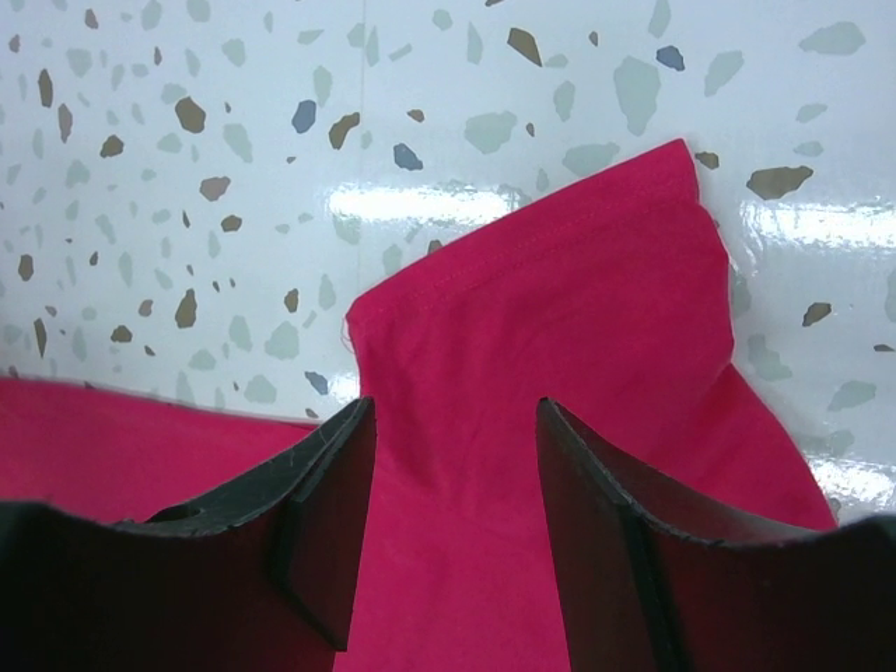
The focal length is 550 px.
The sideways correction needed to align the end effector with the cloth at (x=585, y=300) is 5 cm right.
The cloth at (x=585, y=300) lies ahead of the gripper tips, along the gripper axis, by 7 cm.
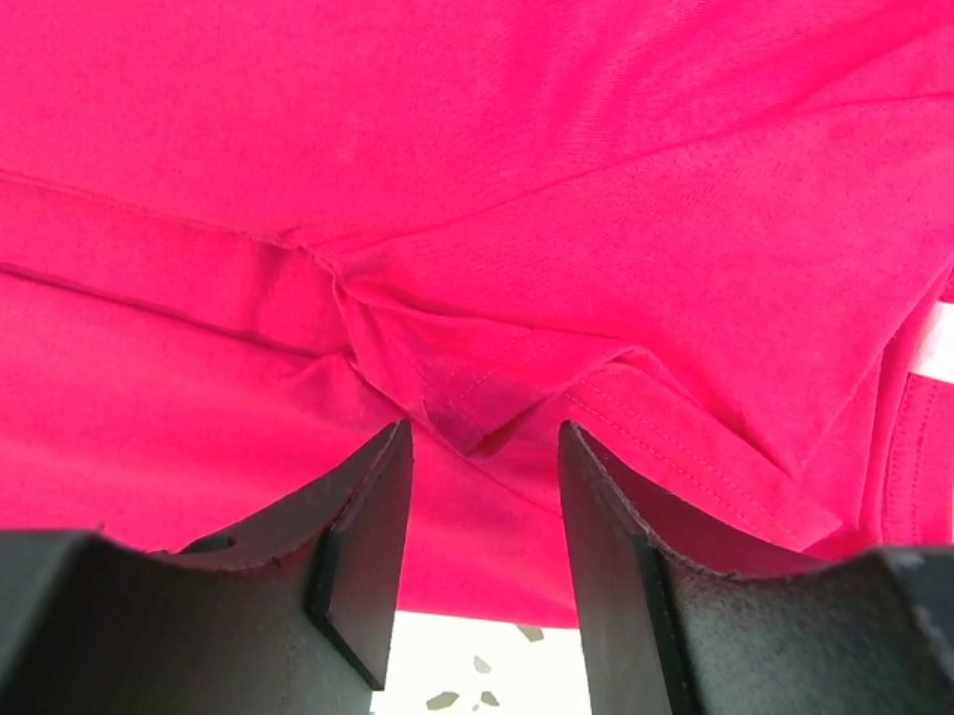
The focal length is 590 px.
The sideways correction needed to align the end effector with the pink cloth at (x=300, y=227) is 5 cm left.
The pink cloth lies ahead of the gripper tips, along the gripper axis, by 5 cm.
